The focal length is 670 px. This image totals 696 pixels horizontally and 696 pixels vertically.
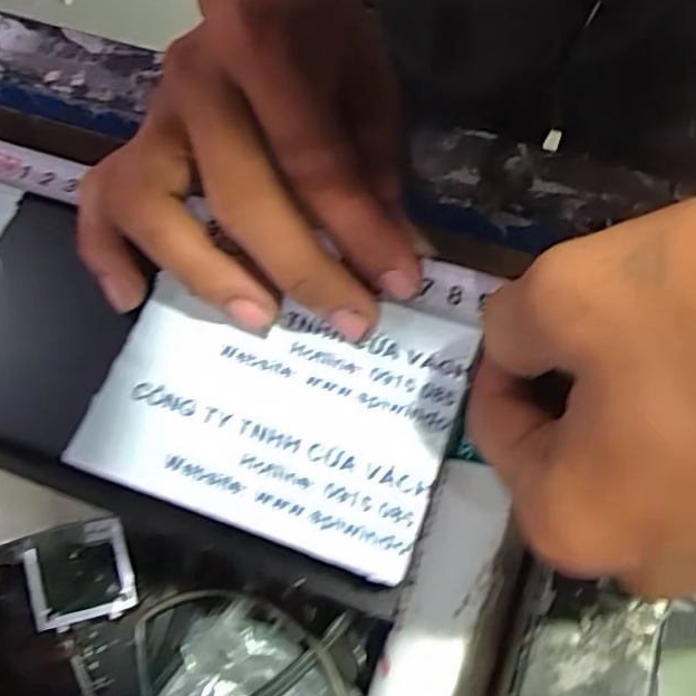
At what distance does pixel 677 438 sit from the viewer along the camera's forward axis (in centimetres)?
12.2

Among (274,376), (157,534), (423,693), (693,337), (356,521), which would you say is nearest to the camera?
(693,337)

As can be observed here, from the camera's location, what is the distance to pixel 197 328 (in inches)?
8.95

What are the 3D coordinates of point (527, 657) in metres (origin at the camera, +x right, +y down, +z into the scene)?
(0.061, 0.106, 0.226)

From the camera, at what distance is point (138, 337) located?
22.6cm

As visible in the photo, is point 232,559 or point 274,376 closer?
point 274,376

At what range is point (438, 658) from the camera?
0.277 m

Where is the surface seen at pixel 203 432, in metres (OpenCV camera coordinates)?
(-0.046, 0.027, 0.211)

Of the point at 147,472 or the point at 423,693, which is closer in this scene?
the point at 147,472

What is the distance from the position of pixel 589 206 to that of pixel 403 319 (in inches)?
5.00

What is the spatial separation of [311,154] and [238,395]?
0.259ft

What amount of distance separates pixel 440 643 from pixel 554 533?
15.6 cm

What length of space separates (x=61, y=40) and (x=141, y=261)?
20.8 cm

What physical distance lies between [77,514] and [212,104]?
176 millimetres

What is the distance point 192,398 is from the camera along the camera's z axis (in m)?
0.217

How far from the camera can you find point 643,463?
128 millimetres

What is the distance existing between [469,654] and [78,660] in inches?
7.67

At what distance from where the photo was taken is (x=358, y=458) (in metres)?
0.205

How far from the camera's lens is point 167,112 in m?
0.220

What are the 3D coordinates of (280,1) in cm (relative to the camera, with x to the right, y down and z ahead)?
(-2.1, -10.6, 20.6)

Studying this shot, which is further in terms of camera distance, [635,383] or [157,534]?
[157,534]

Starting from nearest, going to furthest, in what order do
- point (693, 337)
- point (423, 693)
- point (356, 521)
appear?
point (693, 337)
point (356, 521)
point (423, 693)

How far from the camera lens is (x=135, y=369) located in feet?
0.729
